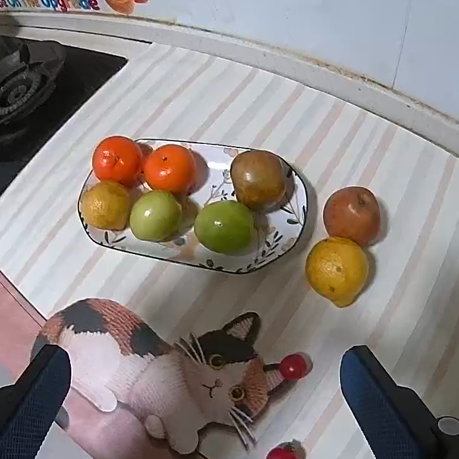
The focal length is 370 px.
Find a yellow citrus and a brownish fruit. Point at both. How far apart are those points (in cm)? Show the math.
Yellow citrus: pixel (104, 204), depth ≈ 39.4 cm
Brownish fruit: pixel (259, 179), depth ≈ 36.3 cm
Gap in the image plane ≈ 16.6 cm
Depth gap = 39.4 - 36.3 = 3.1 cm
Straight-line distance = √(gap in the image plane² + depth gap²) = √(16.6² + 3.1²) = 16.9 cm
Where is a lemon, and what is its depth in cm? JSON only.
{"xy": [337, 269], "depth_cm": 32.0}
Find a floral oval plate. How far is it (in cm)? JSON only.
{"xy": [299, 225], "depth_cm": 37.5}
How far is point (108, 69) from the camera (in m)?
0.587
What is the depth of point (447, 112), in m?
0.371
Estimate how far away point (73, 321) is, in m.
0.408
